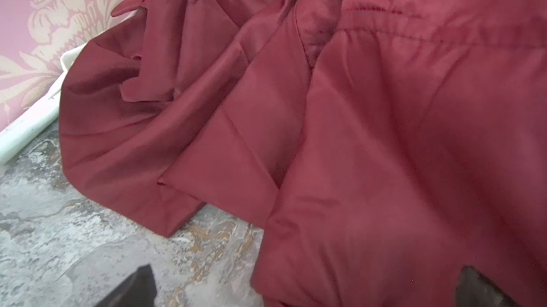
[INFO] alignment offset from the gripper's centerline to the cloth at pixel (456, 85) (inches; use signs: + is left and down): [-1.8, -2.0]
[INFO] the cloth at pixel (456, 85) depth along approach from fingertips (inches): 0.9
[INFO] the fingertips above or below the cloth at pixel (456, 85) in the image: below
